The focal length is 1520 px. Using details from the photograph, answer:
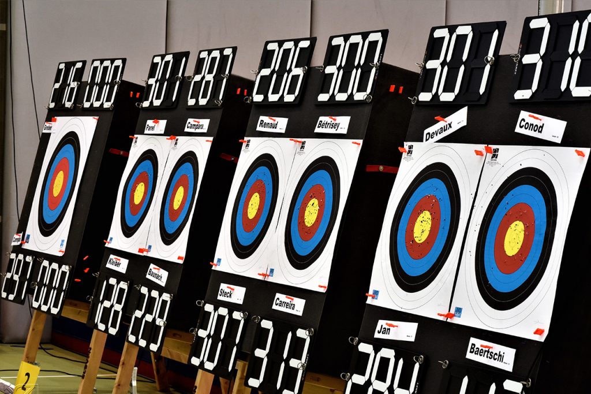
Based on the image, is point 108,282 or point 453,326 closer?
point 453,326

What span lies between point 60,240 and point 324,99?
9.73 ft

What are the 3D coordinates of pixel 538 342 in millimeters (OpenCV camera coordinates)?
(685, 410, 4289)

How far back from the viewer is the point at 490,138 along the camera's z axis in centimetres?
494

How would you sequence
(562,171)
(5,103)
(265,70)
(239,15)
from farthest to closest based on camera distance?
1. (5,103)
2. (239,15)
3. (265,70)
4. (562,171)

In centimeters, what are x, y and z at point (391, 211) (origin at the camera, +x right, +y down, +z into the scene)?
(34, 5, 536)

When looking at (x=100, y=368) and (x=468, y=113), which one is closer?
(x=468, y=113)

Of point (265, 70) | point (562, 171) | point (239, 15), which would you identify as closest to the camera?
point (562, 171)

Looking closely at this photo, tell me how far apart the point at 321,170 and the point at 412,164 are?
0.67 metres

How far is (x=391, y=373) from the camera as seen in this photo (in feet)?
16.1

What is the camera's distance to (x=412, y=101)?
552 centimetres

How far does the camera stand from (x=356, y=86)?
5.87 m

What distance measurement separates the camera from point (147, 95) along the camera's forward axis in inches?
325

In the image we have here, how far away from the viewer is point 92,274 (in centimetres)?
853

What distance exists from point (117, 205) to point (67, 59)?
4253mm

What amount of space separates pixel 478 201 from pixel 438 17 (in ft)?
8.81

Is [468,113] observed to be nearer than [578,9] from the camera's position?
Yes

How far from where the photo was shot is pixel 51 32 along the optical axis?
12.0m

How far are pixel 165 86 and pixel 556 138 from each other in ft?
12.4

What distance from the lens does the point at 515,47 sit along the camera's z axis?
681cm

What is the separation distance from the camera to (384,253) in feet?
17.4

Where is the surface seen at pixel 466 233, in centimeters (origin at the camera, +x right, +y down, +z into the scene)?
(54, 12, 485)

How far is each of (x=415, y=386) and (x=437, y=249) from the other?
50 cm
